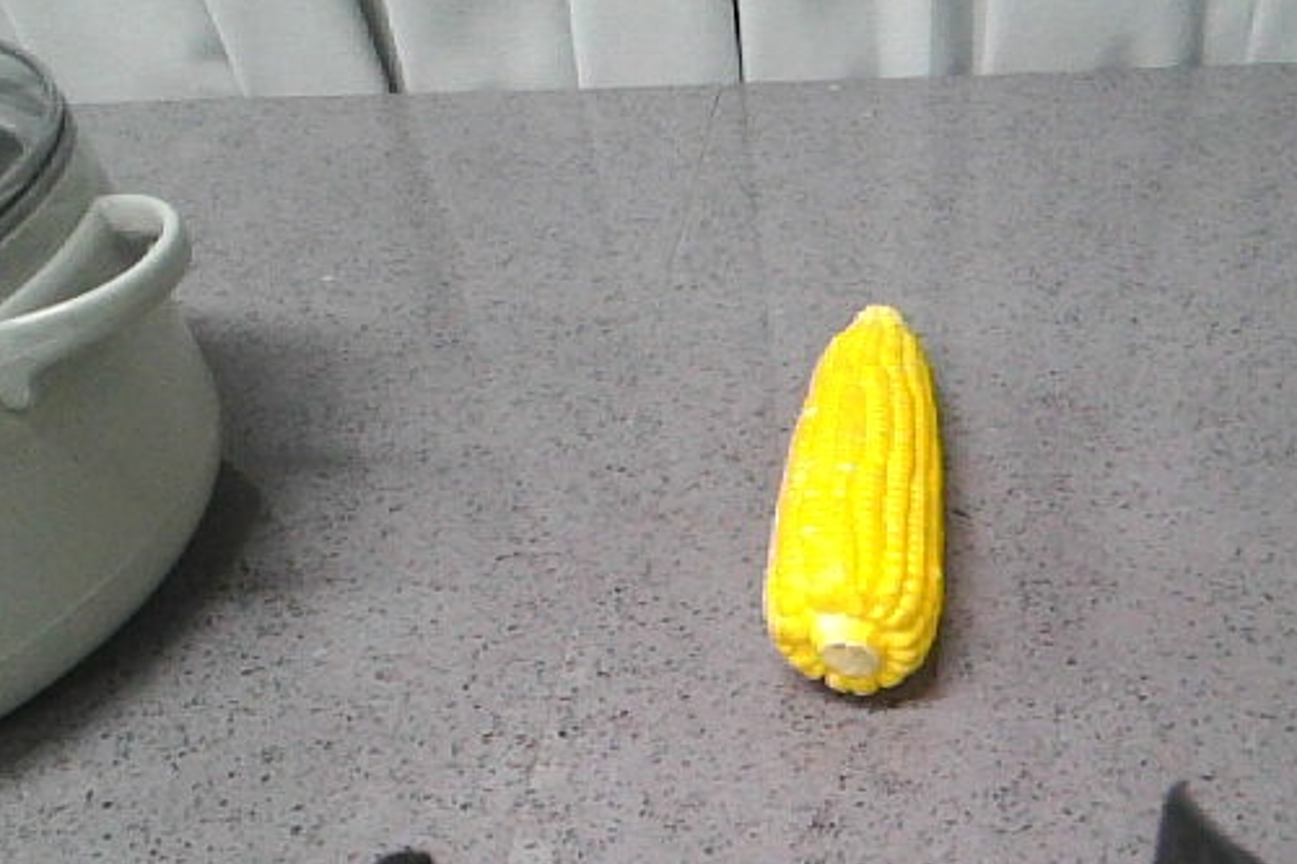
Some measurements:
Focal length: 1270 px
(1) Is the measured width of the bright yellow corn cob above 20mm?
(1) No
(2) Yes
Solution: (2)
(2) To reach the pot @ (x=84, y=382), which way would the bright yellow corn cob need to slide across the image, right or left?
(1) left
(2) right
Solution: (1)
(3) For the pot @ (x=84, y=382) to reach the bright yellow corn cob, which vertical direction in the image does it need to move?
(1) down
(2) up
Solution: (1)
